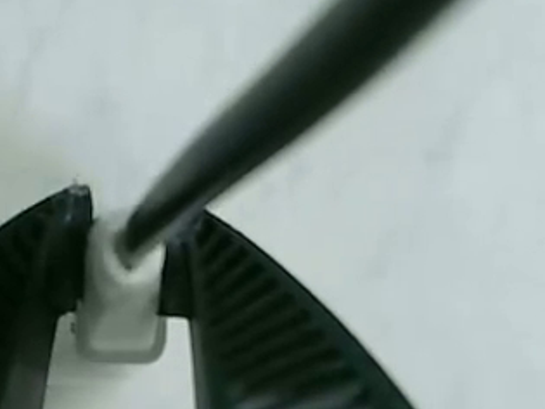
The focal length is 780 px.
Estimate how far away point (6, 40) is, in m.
0.177
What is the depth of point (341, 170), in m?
0.171
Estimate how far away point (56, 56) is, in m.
0.176
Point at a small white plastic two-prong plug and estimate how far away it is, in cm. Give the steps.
Location: (118, 311)
Edge pixels: (85, 288), (160, 288)
Apparent size = 160 - 85 = 75 px
Actual size ≈ 1.2 cm
Depth = focal length * actual size / apparent size = 780 * 1.2 / 75 = 12.5 cm
